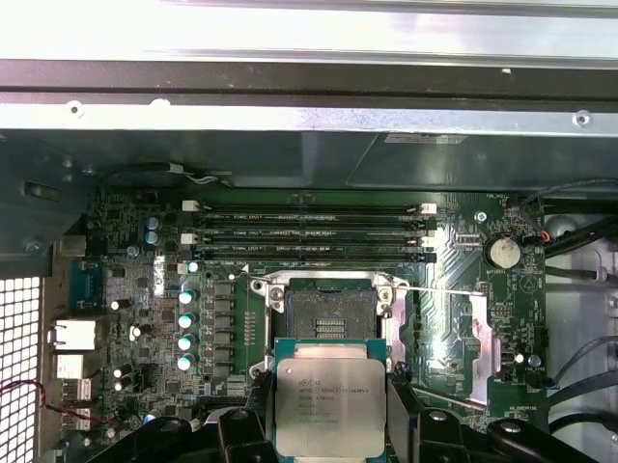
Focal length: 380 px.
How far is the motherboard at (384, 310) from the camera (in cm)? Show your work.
Real size ≈ 28.5 cm
Opposite edges: (94, 322), (543, 305)
Apparent size = √((543 − 94)² + (322 − 305)²) = 449 px
Depth = focal length × real size / apparent size = 380 × 28.5 / 449 = 24.1 cm
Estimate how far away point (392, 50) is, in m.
0.277
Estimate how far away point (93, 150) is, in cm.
16.8
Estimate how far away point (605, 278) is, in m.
0.264
